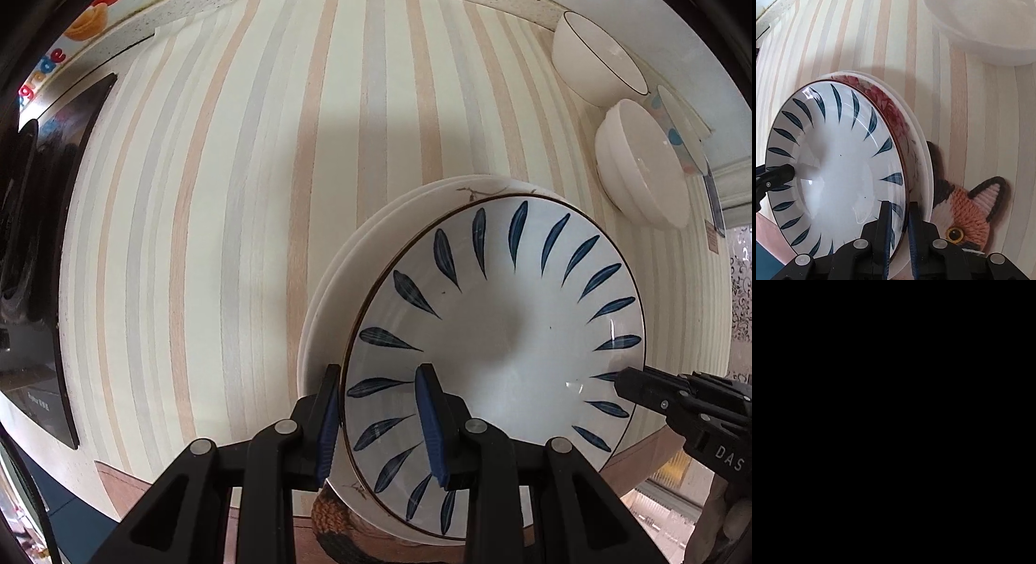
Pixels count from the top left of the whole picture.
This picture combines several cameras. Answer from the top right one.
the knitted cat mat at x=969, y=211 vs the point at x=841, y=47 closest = knitted cat mat at x=969, y=211
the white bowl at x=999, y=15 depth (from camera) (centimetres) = 13.9
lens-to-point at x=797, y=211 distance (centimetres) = 17.7
